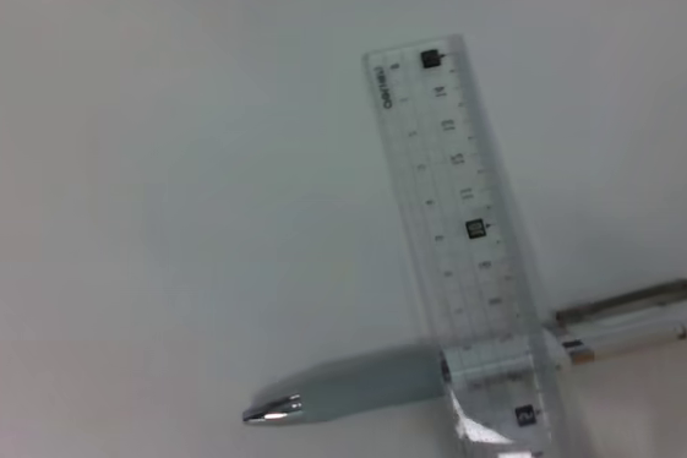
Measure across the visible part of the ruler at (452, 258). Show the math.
Actual size ≈ 2.9 cm
Opposite edges: (416, 269), (516, 241)
Size in pixels = √((516 − 416)² + (269 − 241)²) = 104 px
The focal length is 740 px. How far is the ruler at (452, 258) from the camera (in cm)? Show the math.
Depth = focal length × actual size / size in pixels = 740 × 2.9 / 104 = 20.6 cm
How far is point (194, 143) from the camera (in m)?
0.208
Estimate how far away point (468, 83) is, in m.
0.214
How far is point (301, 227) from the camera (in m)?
0.208
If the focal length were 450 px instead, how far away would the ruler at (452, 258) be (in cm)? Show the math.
Depth = focal length × actual size / size in pixels = 450 × 2.9 / 104 = 12.5 cm
